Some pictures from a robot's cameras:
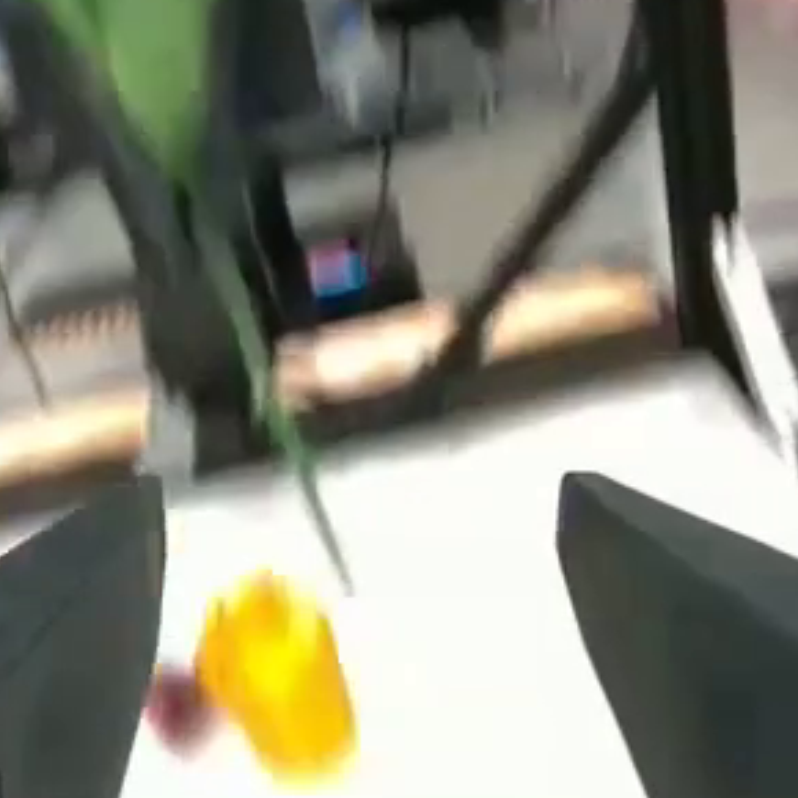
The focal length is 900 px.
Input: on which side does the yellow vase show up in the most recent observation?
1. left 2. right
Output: 1
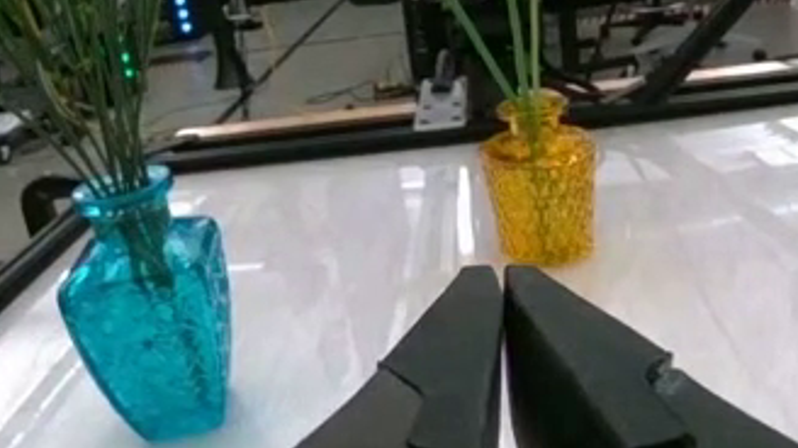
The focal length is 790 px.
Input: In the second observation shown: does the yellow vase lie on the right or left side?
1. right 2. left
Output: 1
